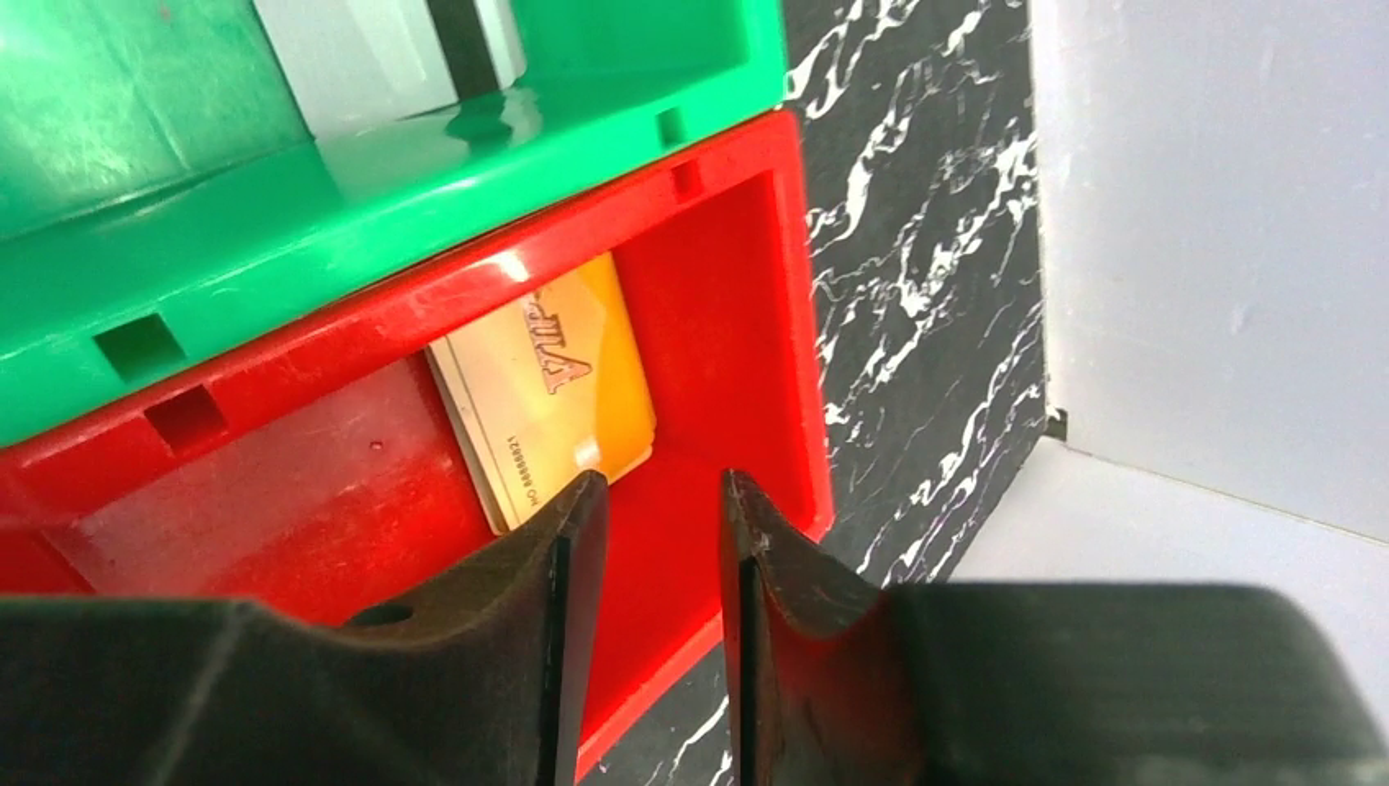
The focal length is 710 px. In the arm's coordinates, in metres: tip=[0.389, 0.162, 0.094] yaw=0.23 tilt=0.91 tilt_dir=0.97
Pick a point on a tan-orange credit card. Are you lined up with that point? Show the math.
Tan-orange credit card: at (549, 385)
Spot straight below the gripper: (498, 412)
Offset right in the picture ≈ 0.016 m
Offset up in the picture ≈ 0.004 m
Picture right, in the arm's axes = (cos(yaw), sin(yaw)) = (cos(0.23), sin(0.23)) = (0.974, 0.228)
Picture up, in the arm's axes = (-sin(yaw), cos(yaw)) = (-0.228, 0.974)
Move = offset right × picture right + offset up × picture up = 0.016 × (0.974, 0.228) + 0.004 × (-0.228, 0.974) = (0.015, 0.008) m
New position = tip + move = (0.389, 0.162) + (0.015, 0.008) = (0.404, 0.170) m
Distance to move = √(0.015² + 0.008²) = 0.017 m
Lined up (within 0.02 m)? 0.017 < 0.02, so yes
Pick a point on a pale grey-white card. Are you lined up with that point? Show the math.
Pale grey-white card: at (352, 58)
Spot straight below the gripper: (498, 412)
Offset right in the picture ≈ -0.024 m
Offset up in the picture ≈ 0.087 m
Picture right, in the arm's axes = (cos(yaw), sin(yaw)) = (cos(0.23), sin(0.23)) = (0.974, 0.228)
Picture up, in the arm's axes = (-sin(yaw), cos(yaw)) = (-0.228, 0.974)
Move = offset right × picture right + offset up × picture up = -0.024 × (0.974, 0.228) + 0.087 × (-0.228, 0.974) = (-0.043, 0.079) m
New position = tip + move = (0.389, 0.162) + (-0.043, 0.079) = (0.346, 0.241) m
Distance to move = √((-0.043)² + 0.079²) = 0.090 m
Lined up (within 0.02 m)? 0.090 ≥ 0.02, so no
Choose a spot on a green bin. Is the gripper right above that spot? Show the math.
Green bin: at (492, 148)
Spot straight below the gripper: (498, 412)
Offset right in the picture ≈ -0.029 m
Offset up in the picture ≈ 0.066 m
Picture right, in the arm's axes = (cos(yaw), sin(yaw)) = (cos(0.23), sin(0.23)) = (0.974, 0.228)
Picture up, in the arm's axes = (-sin(yaw), cos(yaw)) = (-0.228, 0.974)
Move = offset right × picture right + offset up × picture up = -0.029 × (0.974, 0.228) + 0.066 × (-0.228, 0.974) = (-0.043, 0.058) m
New position = tip + move = (0.389, 0.162) + (-0.043, 0.058) = (0.346, 0.220) m
Distance to move = √((-0.043)² + 0.058²) = 0.072 m
Lined up (within 0.02 m)? 0.072 ≥ 0.02, so no
